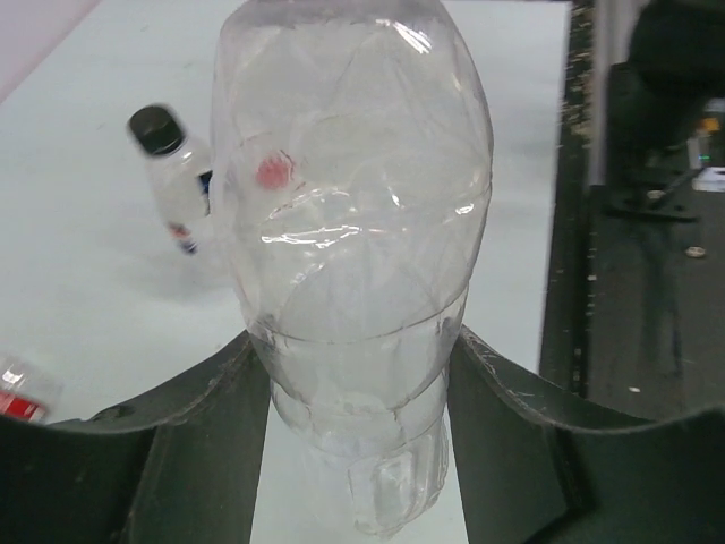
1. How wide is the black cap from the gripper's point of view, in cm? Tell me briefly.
The black cap has a width of 2.7 centimetres.
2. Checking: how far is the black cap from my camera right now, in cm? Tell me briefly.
From the lens, the black cap is about 27.2 centimetres away.
